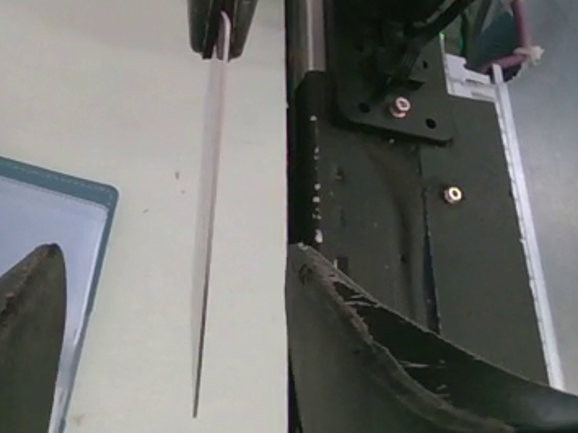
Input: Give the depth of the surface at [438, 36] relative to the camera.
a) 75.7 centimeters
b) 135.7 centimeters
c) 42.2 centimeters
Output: c)
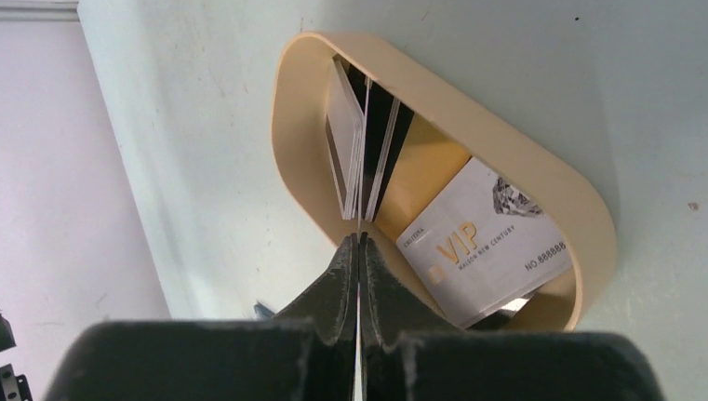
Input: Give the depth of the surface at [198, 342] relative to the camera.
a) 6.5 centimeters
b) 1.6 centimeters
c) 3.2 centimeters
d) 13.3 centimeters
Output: c)
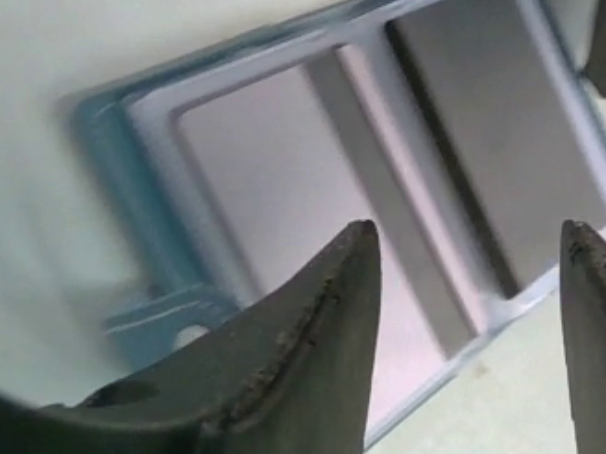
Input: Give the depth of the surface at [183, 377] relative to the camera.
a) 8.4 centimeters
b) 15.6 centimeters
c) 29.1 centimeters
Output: a)
